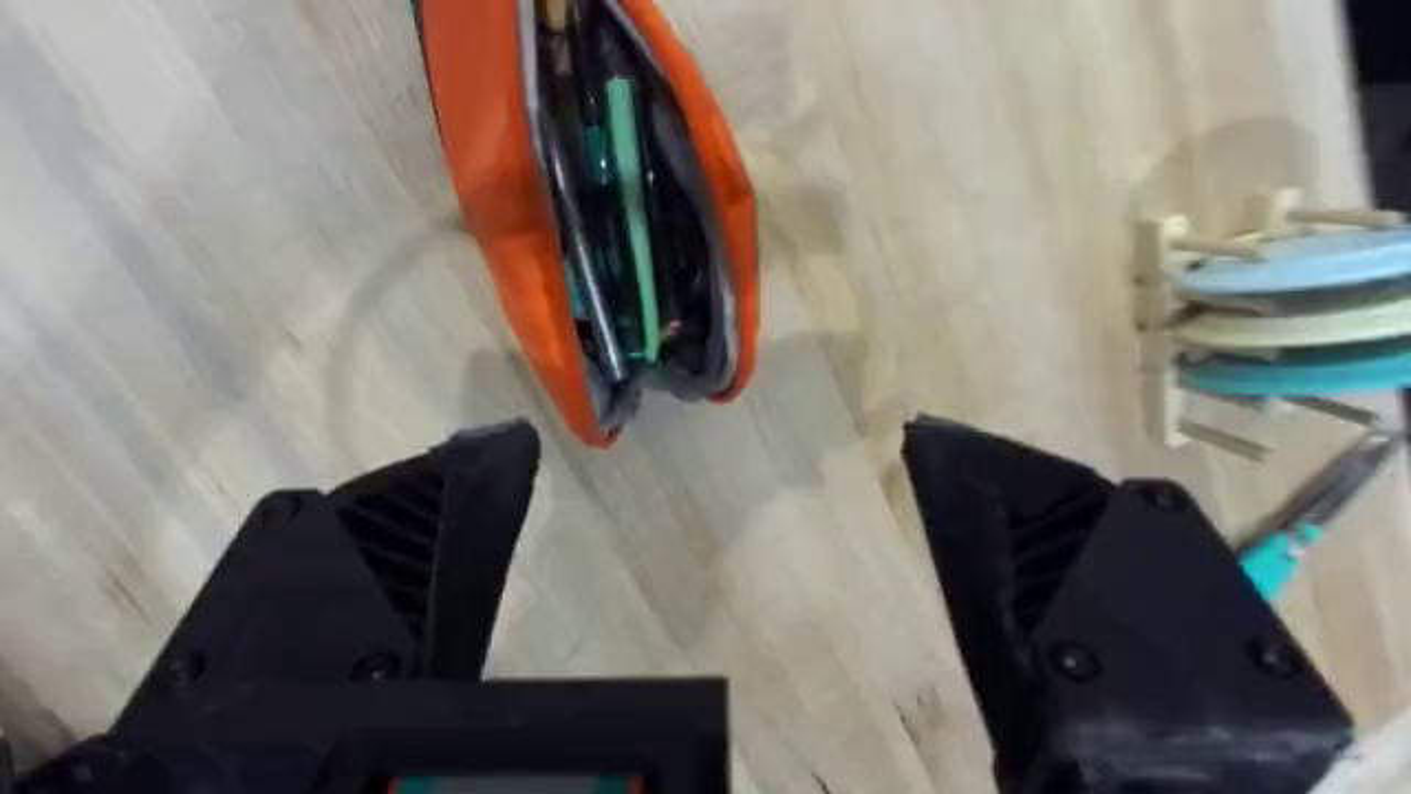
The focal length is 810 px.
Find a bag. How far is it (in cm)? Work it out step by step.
Position in the image: (600, 199)
Edges: (474, 236), (732, 140)
Size in the image = sqrt((732 - 474)^2 + (236 - 140)^2) = 275 px
Actual size ≈ 10.4 cm
Distance from the camera = focal length * actual size / size in the image = 810 * 10.4 / 275 = 30.6 cm
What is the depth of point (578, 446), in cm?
38.8
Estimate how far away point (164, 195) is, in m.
0.325
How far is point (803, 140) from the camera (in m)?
0.371
